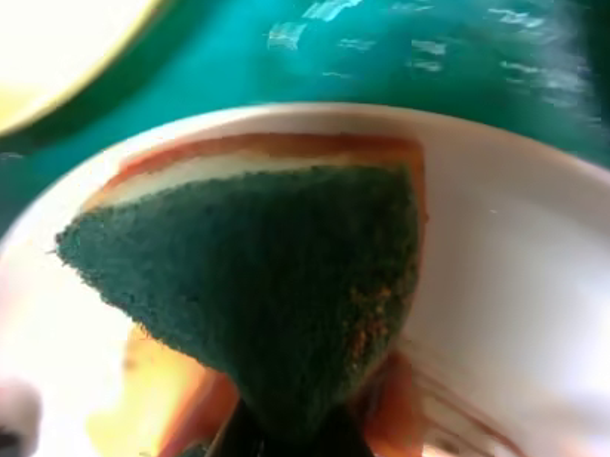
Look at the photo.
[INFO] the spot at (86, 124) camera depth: 11.3 cm
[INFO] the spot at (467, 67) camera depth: 8.6 cm
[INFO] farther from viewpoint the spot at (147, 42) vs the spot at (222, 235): the spot at (147, 42)
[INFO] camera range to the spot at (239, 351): 7.3 cm
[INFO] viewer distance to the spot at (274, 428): 7.2 cm
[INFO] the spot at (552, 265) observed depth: 8.8 cm
